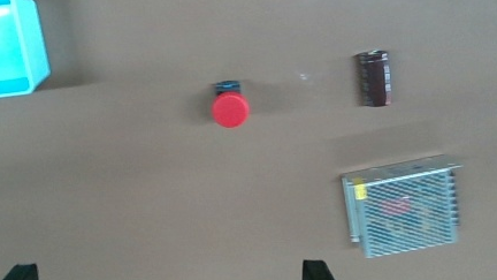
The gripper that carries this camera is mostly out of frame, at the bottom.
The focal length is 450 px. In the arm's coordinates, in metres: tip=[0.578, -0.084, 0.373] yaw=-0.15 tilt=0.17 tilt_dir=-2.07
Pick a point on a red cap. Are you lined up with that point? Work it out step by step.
Red cap: pixel (229, 105)
Going straight down, the gripper lands at: (211, 77)
Gap right in the picture ≈ 0.022 m
Gap up in the picture ≈ -0.016 m
Picture right, in the arm's axes = (cos(yaw), sin(yaw)) = (cos(-0.15), sin(-0.15)) = (0.989, -0.149)
Picture up, in the arm's axes = (-sin(yaw), cos(yaw)) = (0.149, 0.989)
Move = gap right * picture right + gap up * picture up = 0.022 * (0.989, -0.149) + (-0.016) * (0.149, 0.989) = (0.019, -0.019) m
Target = tip + move = (0.578, -0.084) + (0.019, -0.019) = (0.597, -0.103) m
Distance to move = sqrt(0.019^2 + (-0.019)^2) = 0.027 m
Lined up (within 0.02 m)? 0.027 >= 0.02, so no
